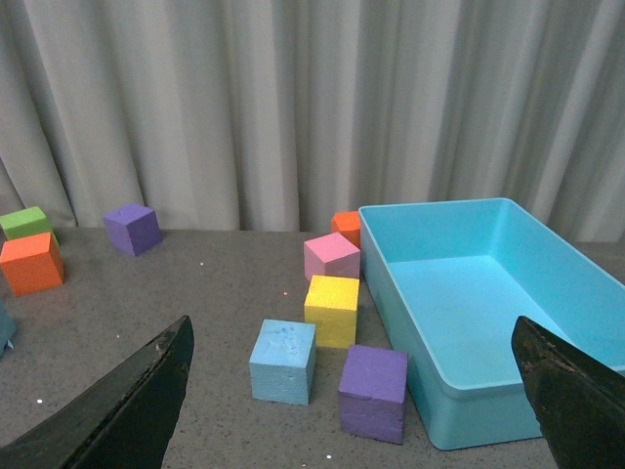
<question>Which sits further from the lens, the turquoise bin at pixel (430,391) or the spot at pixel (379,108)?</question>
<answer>spot at pixel (379,108)</answer>
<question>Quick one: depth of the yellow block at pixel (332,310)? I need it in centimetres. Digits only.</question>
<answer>43.2</answer>
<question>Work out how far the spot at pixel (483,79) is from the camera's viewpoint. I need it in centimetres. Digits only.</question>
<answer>63.3</answer>
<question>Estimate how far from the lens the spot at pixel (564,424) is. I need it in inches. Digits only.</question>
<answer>3.2</answer>
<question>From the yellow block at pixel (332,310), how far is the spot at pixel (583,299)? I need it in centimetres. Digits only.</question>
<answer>29.7</answer>
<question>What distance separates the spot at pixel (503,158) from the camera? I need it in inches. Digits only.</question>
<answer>25.5</answer>
